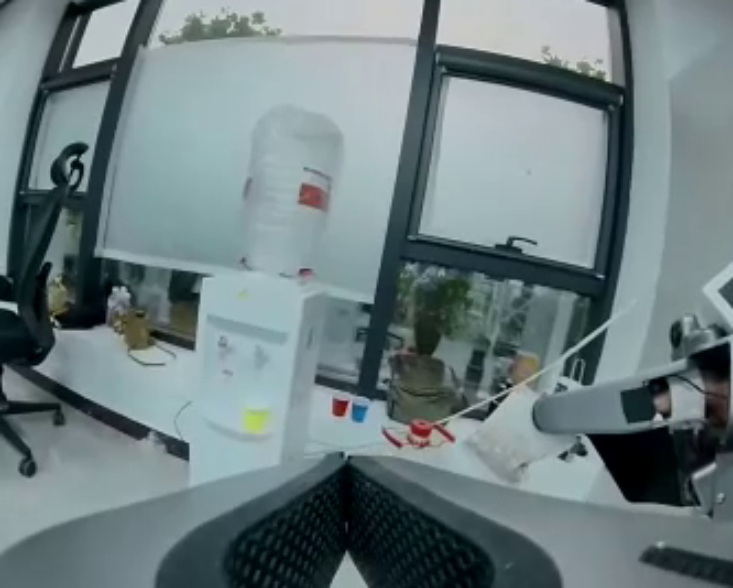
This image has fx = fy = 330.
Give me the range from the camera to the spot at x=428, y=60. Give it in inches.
50.7 inches
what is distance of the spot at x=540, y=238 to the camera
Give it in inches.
52.7 inches
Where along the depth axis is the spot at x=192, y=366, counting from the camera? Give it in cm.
133.9 centimetres
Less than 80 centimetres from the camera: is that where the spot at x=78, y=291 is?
No
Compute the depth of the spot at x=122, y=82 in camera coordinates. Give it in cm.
148.4 centimetres
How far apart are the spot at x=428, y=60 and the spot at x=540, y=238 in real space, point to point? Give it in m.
0.914 metres
